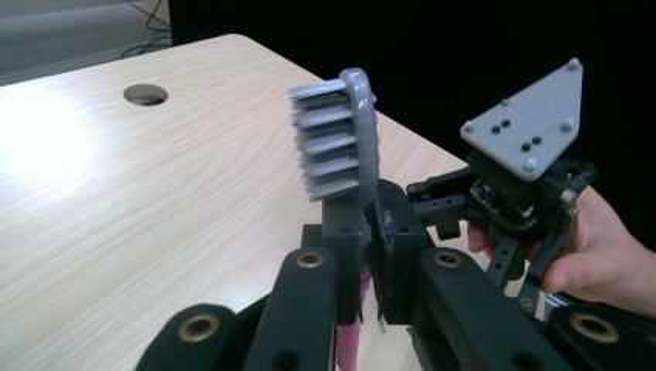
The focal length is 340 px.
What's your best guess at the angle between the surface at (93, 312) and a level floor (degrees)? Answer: 0
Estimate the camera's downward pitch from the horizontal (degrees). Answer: 43
